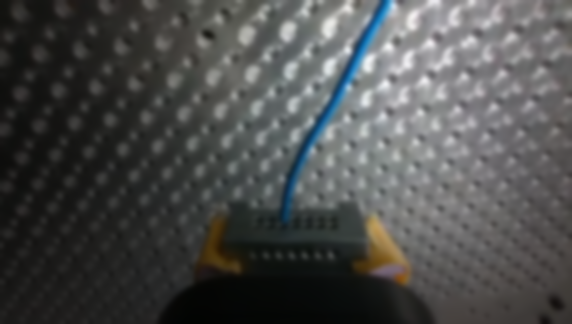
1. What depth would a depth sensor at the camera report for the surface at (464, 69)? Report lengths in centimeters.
Approx. 21.1 cm.
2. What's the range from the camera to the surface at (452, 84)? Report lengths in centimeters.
Approx. 21.6 cm.
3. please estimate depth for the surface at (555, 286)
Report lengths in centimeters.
Approx. 33.7 cm.
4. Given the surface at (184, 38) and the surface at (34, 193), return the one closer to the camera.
The surface at (184, 38).
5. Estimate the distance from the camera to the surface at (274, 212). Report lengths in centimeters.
Approx. 12.6 cm.
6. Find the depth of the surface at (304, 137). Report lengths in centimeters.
Approx. 23.4 cm.
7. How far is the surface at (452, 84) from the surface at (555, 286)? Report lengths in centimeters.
Approx. 22.9 cm.
